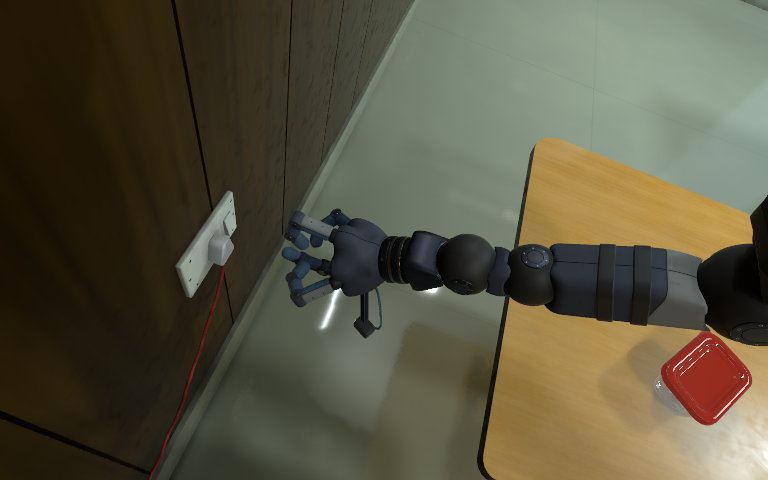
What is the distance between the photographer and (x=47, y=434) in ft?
1.323

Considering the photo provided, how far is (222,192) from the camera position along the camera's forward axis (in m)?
0.583

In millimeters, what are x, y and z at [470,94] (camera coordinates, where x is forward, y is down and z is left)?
(1621, -532, -316)

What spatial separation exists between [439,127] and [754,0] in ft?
8.388

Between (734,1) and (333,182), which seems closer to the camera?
(333,182)

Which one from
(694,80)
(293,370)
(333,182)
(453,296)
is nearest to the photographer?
(293,370)

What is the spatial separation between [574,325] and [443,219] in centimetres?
69.5

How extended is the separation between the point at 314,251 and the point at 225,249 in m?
0.558

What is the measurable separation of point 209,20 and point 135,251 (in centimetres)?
22.6

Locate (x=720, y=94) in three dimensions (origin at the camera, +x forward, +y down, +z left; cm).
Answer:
(201.4, -66.1, -152.9)

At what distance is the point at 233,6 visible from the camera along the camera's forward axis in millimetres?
432

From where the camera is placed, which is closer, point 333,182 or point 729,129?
point 333,182

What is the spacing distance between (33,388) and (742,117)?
253.3cm

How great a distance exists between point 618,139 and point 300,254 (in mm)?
1499

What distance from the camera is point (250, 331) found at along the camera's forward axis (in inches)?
39.18

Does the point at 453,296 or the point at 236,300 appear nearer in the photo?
the point at 236,300

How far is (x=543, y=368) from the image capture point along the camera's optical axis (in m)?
0.575

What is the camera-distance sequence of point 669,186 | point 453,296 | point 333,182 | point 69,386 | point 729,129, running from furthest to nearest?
point 729,129 → point 333,182 → point 453,296 → point 669,186 → point 69,386

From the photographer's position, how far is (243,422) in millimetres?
896

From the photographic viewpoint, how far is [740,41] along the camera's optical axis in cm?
235.9

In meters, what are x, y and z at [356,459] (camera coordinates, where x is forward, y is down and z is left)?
(0.904, 0.448, 0.056)

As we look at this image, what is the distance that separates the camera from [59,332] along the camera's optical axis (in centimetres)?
35.9

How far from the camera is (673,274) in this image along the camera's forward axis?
1.375 ft
